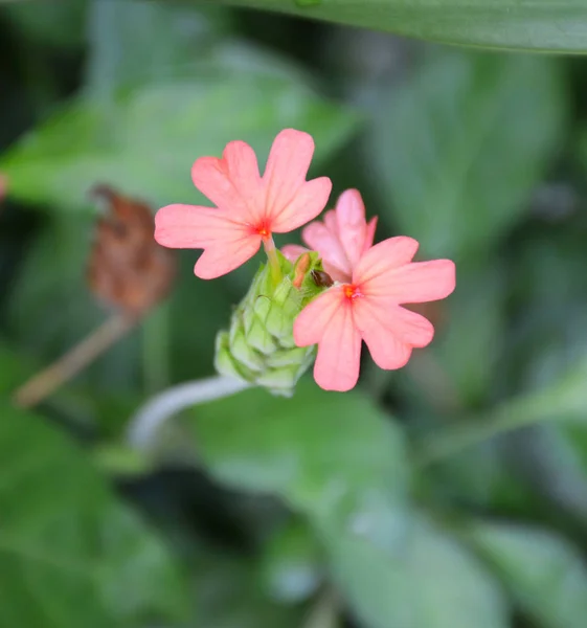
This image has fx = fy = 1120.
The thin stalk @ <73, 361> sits 319 mm from the camera.
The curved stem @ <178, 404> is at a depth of 261 mm.
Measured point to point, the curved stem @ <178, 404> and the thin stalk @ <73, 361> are 68 mm apart.
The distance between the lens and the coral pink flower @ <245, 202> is 199 mm.
